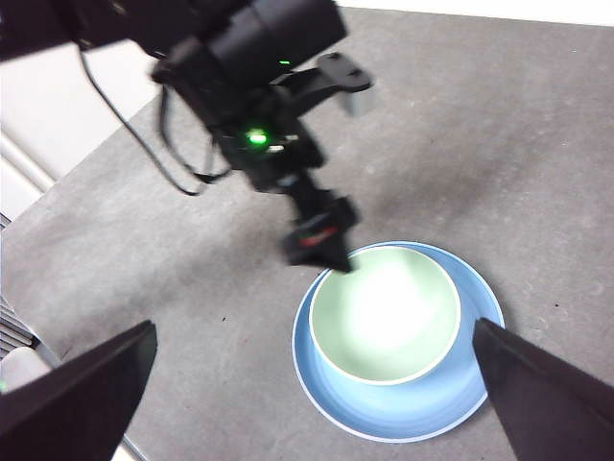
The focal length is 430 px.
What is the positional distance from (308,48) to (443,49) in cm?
52.6

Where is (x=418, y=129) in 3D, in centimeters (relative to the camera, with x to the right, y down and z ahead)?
(14.5, -14.0, 60.6)

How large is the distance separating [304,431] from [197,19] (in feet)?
1.153

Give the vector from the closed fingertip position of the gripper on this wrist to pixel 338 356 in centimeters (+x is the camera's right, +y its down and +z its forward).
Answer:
(2.1, 9.1, 28.5)

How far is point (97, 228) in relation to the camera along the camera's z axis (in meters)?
0.675

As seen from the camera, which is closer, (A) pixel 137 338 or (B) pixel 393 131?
(A) pixel 137 338

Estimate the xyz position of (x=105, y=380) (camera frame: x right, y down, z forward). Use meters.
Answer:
(-0.047, 0.034, 0.097)

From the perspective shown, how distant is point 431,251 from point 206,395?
0.921ft

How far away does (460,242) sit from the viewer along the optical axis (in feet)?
1.570

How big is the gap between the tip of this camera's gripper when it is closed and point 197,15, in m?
0.198

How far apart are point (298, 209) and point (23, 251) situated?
1.935 feet

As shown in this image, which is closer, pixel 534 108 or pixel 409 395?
pixel 409 395

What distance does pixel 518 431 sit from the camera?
0.100m

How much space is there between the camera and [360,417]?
39.1 centimetres

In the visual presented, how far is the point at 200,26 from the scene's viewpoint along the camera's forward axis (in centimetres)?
24.3

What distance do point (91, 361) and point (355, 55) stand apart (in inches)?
29.66

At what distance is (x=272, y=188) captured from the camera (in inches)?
12.04

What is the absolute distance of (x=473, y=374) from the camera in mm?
393

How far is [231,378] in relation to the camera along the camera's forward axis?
0.457 meters

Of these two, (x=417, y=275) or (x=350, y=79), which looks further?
(x=417, y=275)

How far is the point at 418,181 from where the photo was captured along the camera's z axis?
21.57 inches

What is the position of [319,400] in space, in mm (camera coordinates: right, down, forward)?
(5, 158, 401)

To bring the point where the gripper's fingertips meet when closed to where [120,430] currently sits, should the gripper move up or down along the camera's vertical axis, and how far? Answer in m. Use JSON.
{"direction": "down", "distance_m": 0.019}

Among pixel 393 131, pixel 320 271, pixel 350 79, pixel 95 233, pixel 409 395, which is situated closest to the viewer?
pixel 350 79

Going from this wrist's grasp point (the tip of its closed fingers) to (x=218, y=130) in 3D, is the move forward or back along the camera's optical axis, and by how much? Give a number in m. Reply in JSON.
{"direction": "forward", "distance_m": 0.152}

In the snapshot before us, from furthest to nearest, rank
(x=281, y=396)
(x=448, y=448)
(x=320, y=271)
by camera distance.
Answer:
(x=320, y=271) → (x=281, y=396) → (x=448, y=448)

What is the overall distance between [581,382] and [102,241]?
67.8cm
